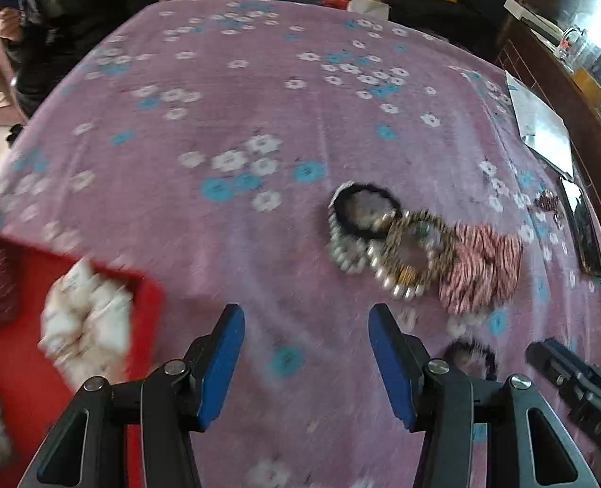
Input: Measure the straight-line distance from point x=185, y=421 to point x=515, y=320. Answer in cm.
Output: 28.0 centimetres
Input: Measure the straight-line distance from point x=205, y=76 to point x=123, y=96. Answer in cm.
Output: 10.4 centimetres
Input: Measure the straight-line distance from point x=486, y=184 to point x=105, y=386. Answer in cm.
Output: 35.7 centimetres
Input: What's the distance from my viewpoint to point x=123, y=96 in cm?
Output: 26.4 centimetres
Input: What is the distance between the camera and point x=205, y=76 in cm?
Output: 28.8 centimetres
Input: Would you say point x=105, y=386 or point x=486, y=184 is farther from the camera?
Output: point x=486, y=184
Input: Do you think point x=185, y=421 or point x=515, y=320 is closer to the camera?
Output: point x=185, y=421
Input: More than 10 centimetres between the camera and point x=152, y=159? True or false?
Output: true
